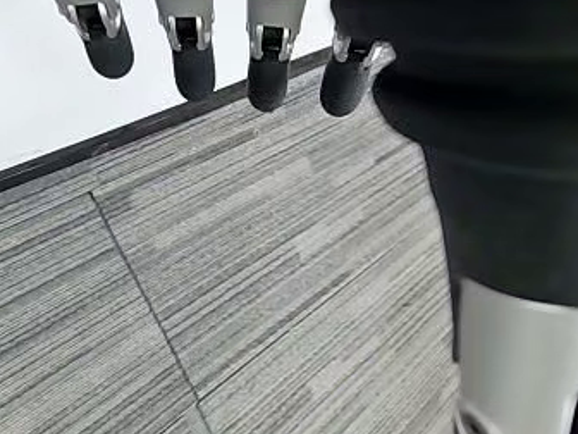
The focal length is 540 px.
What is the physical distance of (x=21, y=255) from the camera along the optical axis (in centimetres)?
56.2

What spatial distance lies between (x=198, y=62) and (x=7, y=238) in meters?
0.47

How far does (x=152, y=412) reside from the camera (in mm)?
625

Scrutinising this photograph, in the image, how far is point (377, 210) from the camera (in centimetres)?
92.3

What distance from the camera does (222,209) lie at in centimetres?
73.2

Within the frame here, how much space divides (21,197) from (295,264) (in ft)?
1.28

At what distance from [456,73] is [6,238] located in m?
0.59

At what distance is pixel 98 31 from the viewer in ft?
0.48

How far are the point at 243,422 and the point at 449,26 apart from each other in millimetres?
708

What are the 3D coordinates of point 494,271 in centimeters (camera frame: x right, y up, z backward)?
(2.5, -0.7, -6.9)

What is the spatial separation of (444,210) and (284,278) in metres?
0.71

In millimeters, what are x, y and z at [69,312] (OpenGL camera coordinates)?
(-248, -108, -585)

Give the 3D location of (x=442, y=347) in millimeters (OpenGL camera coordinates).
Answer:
(269, -229, -978)

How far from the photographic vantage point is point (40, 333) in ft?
1.85

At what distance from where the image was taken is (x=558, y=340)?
2.70 inches

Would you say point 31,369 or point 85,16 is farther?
point 31,369

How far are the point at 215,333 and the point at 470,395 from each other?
25.08 inches

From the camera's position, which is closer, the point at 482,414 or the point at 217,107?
the point at 482,414

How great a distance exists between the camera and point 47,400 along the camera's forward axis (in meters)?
0.56

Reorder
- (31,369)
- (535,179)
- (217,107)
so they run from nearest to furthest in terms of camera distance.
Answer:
(535,179) → (31,369) → (217,107)

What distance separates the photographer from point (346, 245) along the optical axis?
867 millimetres

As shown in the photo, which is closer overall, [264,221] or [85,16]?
[85,16]

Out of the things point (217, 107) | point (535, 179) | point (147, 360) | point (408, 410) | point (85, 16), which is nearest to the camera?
point (535, 179)
